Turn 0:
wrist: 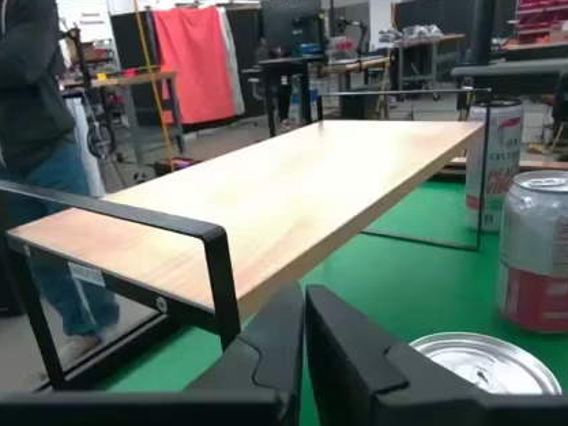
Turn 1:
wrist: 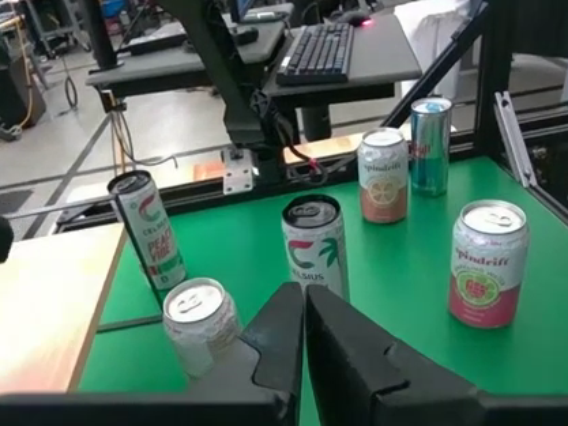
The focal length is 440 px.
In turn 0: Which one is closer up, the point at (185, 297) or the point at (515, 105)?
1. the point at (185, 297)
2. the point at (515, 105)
1. the point at (185, 297)
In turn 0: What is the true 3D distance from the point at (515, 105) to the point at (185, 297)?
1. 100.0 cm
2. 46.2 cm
2. 46.2 cm
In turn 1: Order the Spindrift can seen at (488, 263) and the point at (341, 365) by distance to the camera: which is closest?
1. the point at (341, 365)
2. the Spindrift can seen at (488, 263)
1. the point at (341, 365)
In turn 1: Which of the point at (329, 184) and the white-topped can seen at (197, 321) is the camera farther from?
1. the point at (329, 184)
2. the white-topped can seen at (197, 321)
1. the point at (329, 184)
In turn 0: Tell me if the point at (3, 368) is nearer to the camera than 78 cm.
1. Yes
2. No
2. No
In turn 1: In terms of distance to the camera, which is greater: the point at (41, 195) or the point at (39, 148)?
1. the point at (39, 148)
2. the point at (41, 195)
1. the point at (39, 148)
